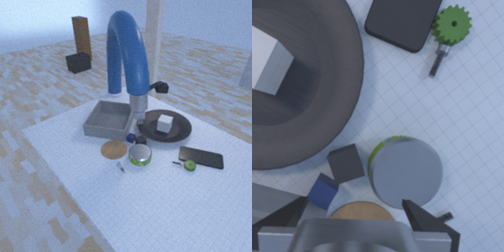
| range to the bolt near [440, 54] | 0.24 metres |
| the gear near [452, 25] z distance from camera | 0.23 metres |
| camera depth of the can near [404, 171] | 0.21 metres |
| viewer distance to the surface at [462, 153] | 0.26 metres |
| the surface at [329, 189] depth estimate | 0.21 metres |
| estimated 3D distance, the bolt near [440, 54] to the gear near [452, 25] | 0.03 metres |
